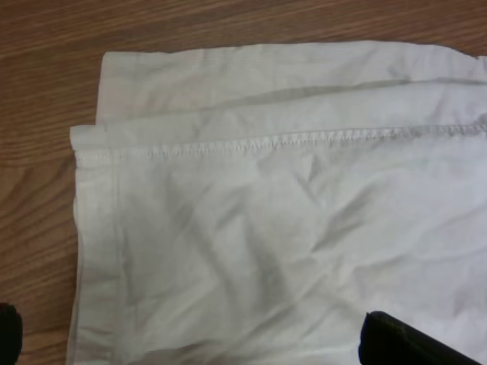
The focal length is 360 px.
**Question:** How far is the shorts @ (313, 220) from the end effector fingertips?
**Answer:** 197 mm

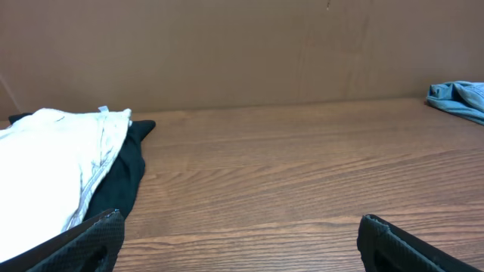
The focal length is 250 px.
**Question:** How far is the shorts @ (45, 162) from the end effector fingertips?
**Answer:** 349 mm

